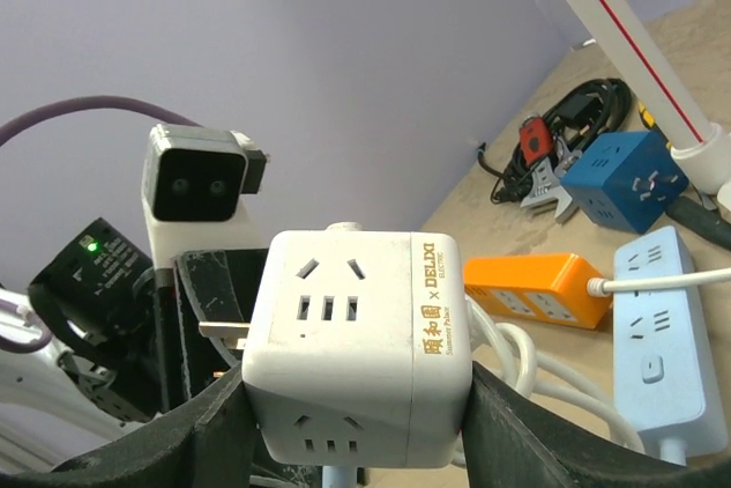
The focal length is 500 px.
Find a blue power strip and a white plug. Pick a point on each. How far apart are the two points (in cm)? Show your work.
Blue power strip: at (668, 396), depth ≈ 26.0 cm
White plug: at (358, 353), depth ≈ 12.0 cm
Gap in the image plane ≈ 16.5 cm
Depth gap = 26.0 - 12.0 = 14.0 cm
Straight-line distance = √(gap in the image plane² + depth gap²) = √(16.5² + 14.0²) = 21.6 cm
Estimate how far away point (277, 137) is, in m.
0.73
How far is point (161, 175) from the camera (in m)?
0.23
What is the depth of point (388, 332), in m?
0.12
